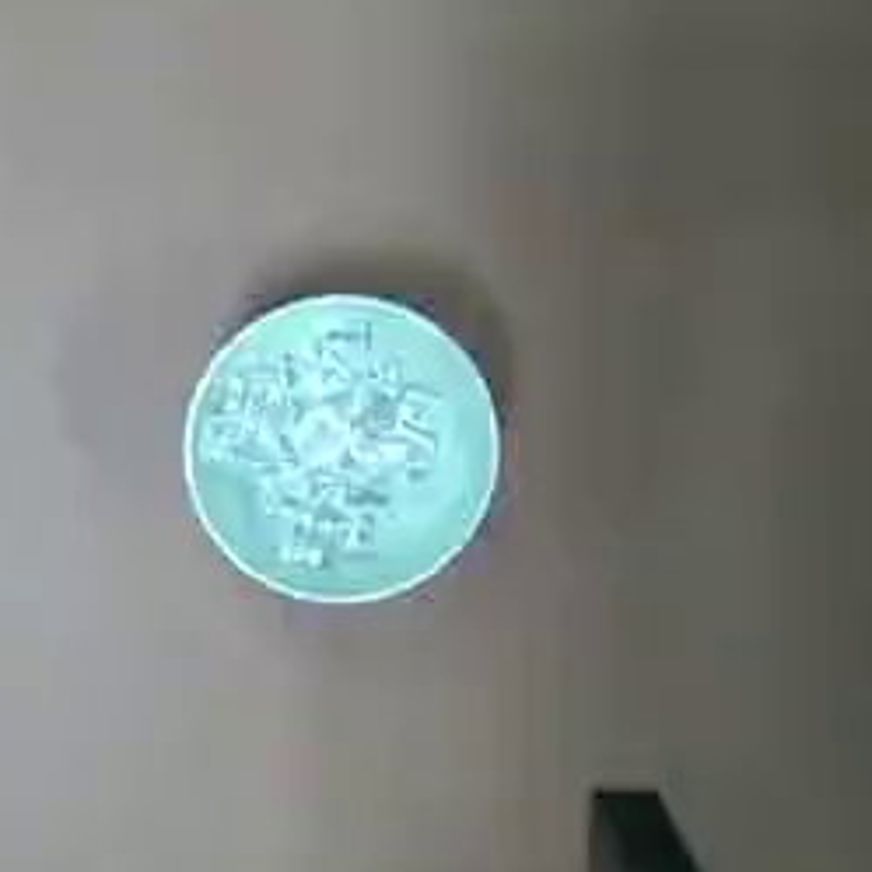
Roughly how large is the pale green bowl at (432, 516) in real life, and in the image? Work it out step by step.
Real span: about 13.8 cm
Opposite edges: (183, 450), (499, 450)
Span in the image = 499 - 183 = 316 px
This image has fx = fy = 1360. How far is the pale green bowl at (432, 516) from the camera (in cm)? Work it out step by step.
Depth = focal length * real span / span in the image = 1360 * 13.8 / 316 = 59.4 cm
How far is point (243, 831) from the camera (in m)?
0.666
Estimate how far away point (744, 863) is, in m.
0.665
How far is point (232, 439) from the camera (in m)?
0.614
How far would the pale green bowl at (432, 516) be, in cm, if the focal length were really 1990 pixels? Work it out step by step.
Depth = focal length * real span / span in the image = 1990 * 13.8 / 316 = 86.9 cm
